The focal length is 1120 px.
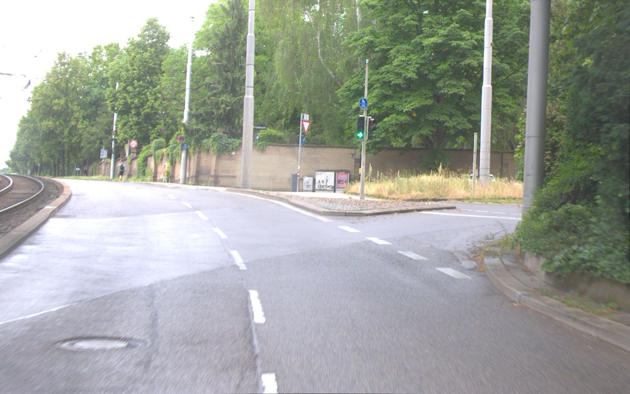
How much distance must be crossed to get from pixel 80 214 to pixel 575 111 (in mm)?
11974

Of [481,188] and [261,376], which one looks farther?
[481,188]

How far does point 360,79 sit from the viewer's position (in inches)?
2492

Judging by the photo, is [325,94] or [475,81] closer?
[475,81]

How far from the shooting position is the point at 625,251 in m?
12.6

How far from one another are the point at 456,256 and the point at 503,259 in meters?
1.90

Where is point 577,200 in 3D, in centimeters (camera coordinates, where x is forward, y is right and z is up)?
(1968, 464, -13)

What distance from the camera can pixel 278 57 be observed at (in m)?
76.8

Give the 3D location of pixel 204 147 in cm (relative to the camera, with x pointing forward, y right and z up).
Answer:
(7083, -684, 286)

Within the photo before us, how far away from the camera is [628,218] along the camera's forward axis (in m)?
12.6

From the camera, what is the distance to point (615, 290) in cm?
1233

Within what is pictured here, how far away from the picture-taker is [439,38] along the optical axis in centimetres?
5879

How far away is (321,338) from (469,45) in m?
49.5

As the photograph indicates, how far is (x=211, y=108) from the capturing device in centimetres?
7120

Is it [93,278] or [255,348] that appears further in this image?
[93,278]

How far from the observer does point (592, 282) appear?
43.5 feet

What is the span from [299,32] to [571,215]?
50.9m

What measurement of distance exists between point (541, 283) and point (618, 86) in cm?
305

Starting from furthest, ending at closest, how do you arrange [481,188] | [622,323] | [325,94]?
1. [325,94]
2. [481,188]
3. [622,323]

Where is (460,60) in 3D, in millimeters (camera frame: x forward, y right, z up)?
(61015, 8019, 7131)

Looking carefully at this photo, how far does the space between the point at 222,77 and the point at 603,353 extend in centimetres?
6374

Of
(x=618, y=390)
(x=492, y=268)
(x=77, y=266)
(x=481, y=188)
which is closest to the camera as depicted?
(x=618, y=390)

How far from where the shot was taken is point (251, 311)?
12.4 m
